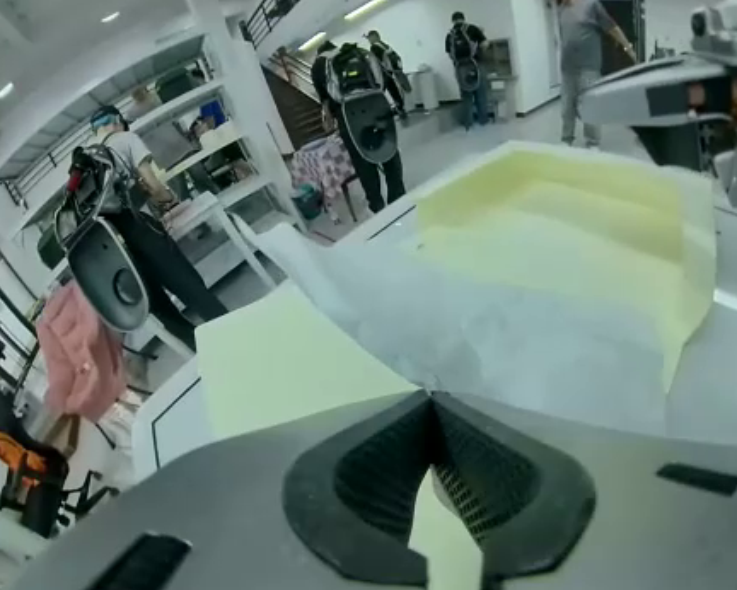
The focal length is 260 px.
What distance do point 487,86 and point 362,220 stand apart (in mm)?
3094

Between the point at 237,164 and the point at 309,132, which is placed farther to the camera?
the point at 309,132

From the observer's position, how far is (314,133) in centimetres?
414.2

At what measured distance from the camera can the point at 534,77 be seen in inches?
111.73

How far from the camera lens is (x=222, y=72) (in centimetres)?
154.3

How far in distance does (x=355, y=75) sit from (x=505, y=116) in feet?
11.18

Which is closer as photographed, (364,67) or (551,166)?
(551,166)

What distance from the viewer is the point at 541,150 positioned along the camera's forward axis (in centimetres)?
31.0

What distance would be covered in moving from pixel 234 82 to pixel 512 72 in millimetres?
3845

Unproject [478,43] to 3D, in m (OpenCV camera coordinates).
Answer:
(1.275, -3.301, 2.237)

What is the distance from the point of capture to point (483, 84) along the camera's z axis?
9.083 feet

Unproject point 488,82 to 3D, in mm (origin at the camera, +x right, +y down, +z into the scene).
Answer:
(1693, -3246, 2853)

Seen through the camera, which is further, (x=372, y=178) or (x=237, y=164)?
(x=237, y=164)

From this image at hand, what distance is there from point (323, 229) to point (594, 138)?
293.7cm

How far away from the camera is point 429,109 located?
3.80 m

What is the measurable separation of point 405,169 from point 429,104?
2299 mm

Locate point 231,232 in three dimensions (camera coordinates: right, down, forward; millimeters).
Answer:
(-841, -359, 1494)

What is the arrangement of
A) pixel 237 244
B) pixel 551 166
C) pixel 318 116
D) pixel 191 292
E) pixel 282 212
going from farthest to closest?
pixel 318 116
pixel 282 212
pixel 237 244
pixel 191 292
pixel 551 166

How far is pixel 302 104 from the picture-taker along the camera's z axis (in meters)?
3.84

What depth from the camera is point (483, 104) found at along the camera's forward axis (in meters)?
3.01

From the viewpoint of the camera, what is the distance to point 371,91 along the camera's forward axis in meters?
1.31

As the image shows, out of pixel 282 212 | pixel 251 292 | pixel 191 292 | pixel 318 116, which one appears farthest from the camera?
pixel 318 116

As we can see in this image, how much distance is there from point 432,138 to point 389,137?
251.6 centimetres
